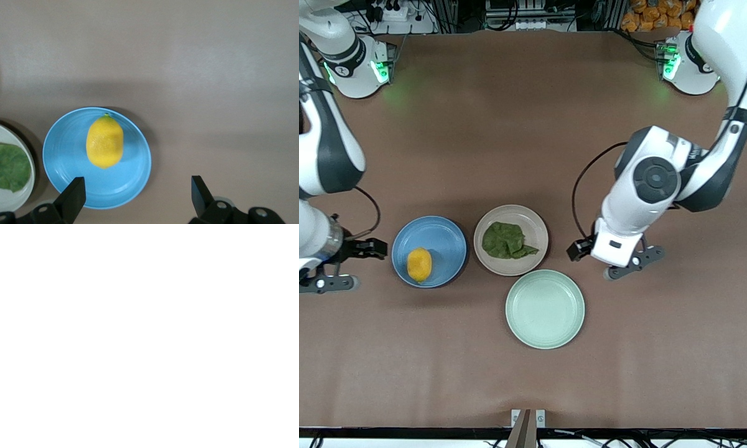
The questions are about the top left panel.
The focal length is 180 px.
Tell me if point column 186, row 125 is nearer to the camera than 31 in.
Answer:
Yes.
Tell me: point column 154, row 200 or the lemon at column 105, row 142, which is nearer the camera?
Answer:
The lemon at column 105, row 142 is the nearer one.
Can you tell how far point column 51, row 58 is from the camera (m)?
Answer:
Looks like 0.322 m.
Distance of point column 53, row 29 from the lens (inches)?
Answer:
12.3 in, roughly.
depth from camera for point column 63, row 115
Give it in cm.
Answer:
Point column 63, row 115 sits about 30.9 cm away.
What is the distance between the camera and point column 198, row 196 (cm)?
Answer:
Roughly 12.7 cm.
